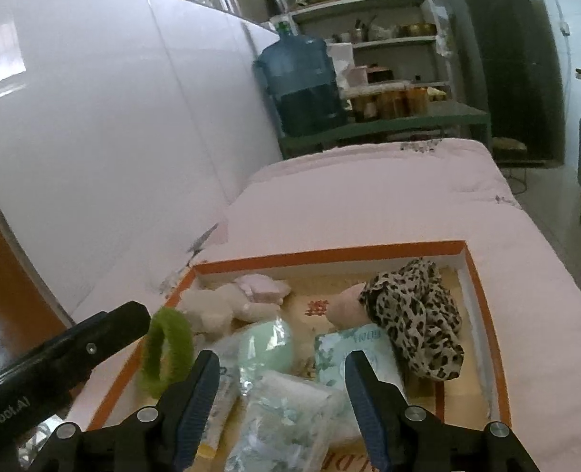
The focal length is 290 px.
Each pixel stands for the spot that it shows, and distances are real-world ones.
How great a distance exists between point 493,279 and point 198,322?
26.9 cm

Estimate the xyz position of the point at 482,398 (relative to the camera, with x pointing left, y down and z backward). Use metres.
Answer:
(-0.125, 0.097, -0.136)

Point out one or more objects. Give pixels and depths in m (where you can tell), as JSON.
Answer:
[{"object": "mint pouch", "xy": [268, 341], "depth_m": 0.191}, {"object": "floral pack", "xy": [377, 353], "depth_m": 0.164}, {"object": "clear-wrapped tissue pack", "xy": [284, 435]}, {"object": "leopard cloth", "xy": [419, 317], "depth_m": 0.151}, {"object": "pink bedcover", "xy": [385, 194], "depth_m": 0.431}, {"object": "green ring", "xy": [169, 351]}]

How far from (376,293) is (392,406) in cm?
9.8

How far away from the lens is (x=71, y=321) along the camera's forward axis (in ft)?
0.867

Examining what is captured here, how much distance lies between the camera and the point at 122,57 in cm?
38.1

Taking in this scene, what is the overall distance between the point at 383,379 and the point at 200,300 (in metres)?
0.157

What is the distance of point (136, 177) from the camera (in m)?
0.412

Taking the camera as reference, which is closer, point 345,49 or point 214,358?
point 214,358

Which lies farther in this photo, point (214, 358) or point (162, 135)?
point (162, 135)

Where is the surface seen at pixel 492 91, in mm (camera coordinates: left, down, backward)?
(-1297, -1008, -1415)

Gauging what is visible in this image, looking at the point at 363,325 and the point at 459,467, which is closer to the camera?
the point at 459,467

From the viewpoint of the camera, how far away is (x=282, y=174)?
0.642 m

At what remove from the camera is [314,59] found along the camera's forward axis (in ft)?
3.090

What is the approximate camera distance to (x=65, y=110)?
0.282 metres

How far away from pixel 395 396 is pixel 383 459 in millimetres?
25

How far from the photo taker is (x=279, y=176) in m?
0.639

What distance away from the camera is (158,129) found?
47.1 centimetres
